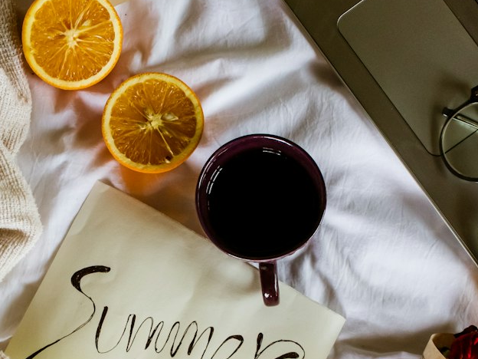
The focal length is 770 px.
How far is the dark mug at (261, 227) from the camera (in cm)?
72.4
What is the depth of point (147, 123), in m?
0.749
